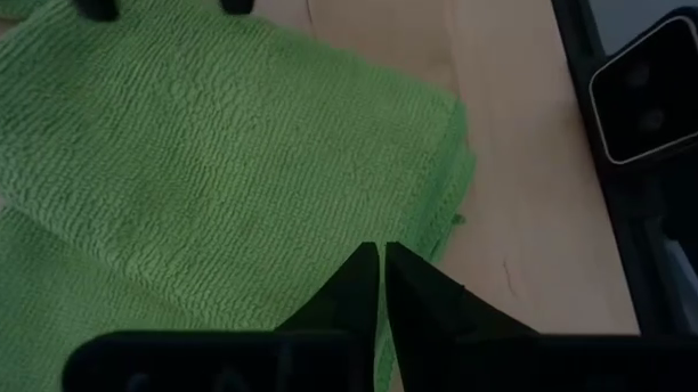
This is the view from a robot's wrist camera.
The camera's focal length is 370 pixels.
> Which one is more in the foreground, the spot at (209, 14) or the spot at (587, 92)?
The spot at (209, 14)
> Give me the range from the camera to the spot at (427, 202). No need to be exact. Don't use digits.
One hundred forty-nine millimetres
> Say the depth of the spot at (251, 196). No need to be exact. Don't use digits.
One hundred thirty-nine millimetres
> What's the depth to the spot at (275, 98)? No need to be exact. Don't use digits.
One hundred fifty millimetres
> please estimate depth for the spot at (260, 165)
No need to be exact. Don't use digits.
One hundred forty-three millimetres
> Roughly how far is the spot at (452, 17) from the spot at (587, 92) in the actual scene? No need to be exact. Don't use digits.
Seventy-four millimetres
